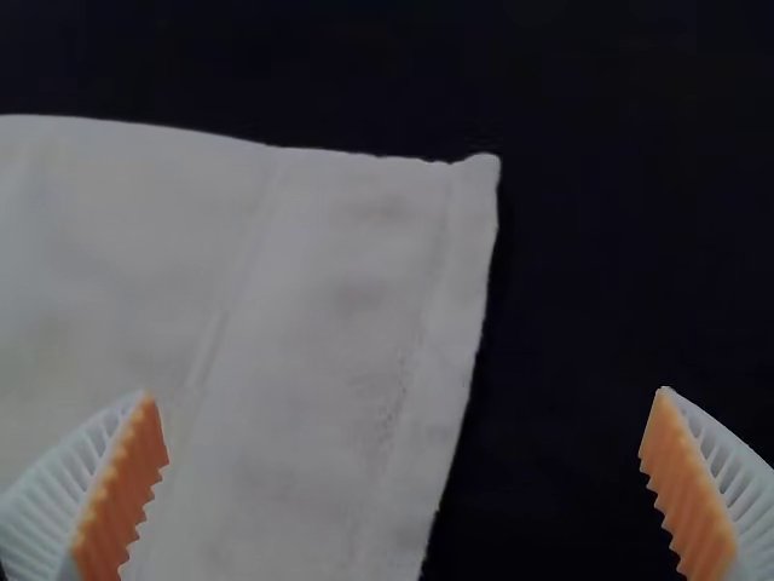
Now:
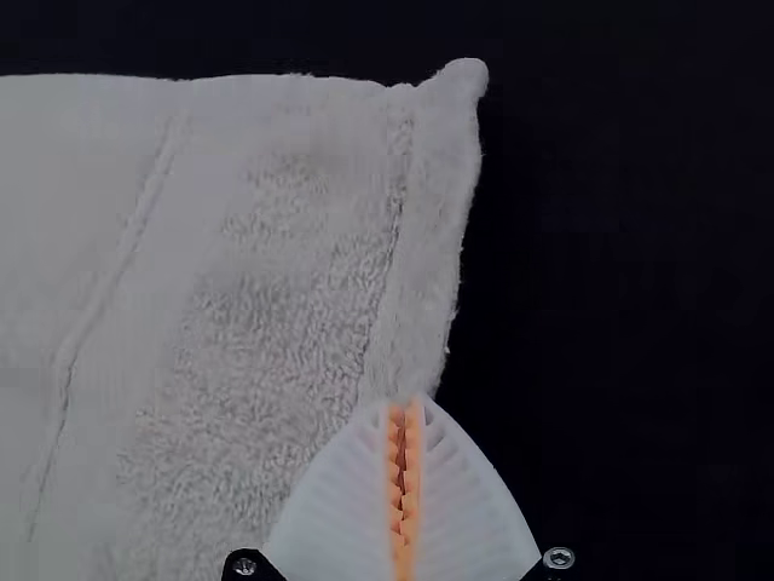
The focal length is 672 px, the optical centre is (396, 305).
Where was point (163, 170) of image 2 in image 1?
[269, 206]
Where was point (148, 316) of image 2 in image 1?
[267, 311]
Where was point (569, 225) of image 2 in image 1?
[566, 255]
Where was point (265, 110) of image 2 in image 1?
[348, 167]
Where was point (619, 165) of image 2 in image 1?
[599, 216]
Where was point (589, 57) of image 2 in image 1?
[579, 140]
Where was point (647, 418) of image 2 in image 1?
[621, 374]
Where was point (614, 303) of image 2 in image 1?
[597, 304]
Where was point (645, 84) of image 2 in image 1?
[618, 160]
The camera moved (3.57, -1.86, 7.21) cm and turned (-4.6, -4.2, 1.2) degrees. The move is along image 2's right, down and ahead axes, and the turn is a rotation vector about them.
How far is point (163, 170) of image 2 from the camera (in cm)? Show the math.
Same point in image 1: (269, 206)
Lens distortion: too large to triangulate
Depth by eye ≈ 18.0 cm
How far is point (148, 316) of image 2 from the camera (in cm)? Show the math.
Same point in image 1: (267, 311)
Lens distortion: too large to triangulate
Depth by eye ≈ 16.2 cm
